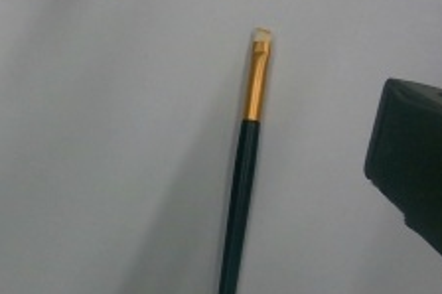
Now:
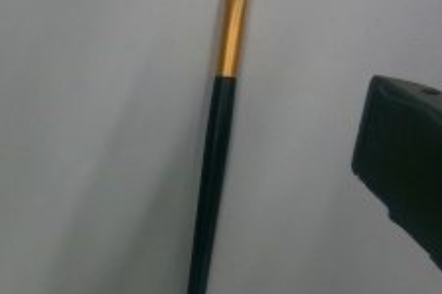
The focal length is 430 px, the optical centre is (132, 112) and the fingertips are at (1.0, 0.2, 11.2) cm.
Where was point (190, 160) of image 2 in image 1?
[219, 191]
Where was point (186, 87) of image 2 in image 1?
[217, 129]
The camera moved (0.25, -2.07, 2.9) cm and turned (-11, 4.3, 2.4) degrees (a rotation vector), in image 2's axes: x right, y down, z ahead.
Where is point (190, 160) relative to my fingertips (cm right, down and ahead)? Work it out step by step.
Match in image 1: (219, 191)
Lens distortion: small
Without the rotation = (219, 191) rotated by (11, -4.3, -2.4) degrees = (186, 104)
Disparity in y = 104 - 160 = -56 px
Pixels from centre = 104 - 112 = -8 px
Depth = (focal length × move down - pixels from centre × move ahead) / disparity = (430 × (-2.07) - (-8) × 2.9) / (-56) = (-890.1 - (-23.2)) / (-56) = -866.9 / (-56) = 15.5 cm
Right of the camera = (x - centre x) × depth / focal length = (190 - 132) × 15.5 / 430 = 2.1 cm
Down from the camera = (y - centre y) × depth / focal length = (160 - 112) × 15.5 / 430 = 1.7 cm
Offset = (right, down, depth) - fingertips = (2.1, 1.7, 15.5) - (1.0, 0.2, 11.2) = (1.1, 1.5, 4.3) cm
Would closing now pinch that exact spot? no
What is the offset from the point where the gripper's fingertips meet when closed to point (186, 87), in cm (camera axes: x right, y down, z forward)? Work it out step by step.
Match in image 1: (217, 129)
Lens distortion: small
Without the rotation = (217, 129) rotated by (11, -4.3, -2.4) degrees = (183, 43)
Disparity in y = 43 - 87 = -44 px
Pixels from centre = 43 - 112 = -69 px
Depth = (focal length × move down - pixels from centre × move ahead) / disparity = (430 × (-2.07) - (-69) × 2.9) / (-44) = (-890.1 - (-200.1)) / (-44) = -690 / (-44) = 15.7 cm
Right of the camera = (x - centre x) × depth / focal length = (186 - 132) × 15.7 / 430 = 2.0 cm
Down from the camera = (y - centre y) × depth / focal length = (87 - 112) × 15.7 / 430 = -0.9 cm
Offset = (right, down, depth) - fingertips = (2.0, -0.9, 15.7) - (1.0, 0.2, 11.2) = (1.0, -1.1, 4.5) cm
Would closing now pinch that exact spot? no
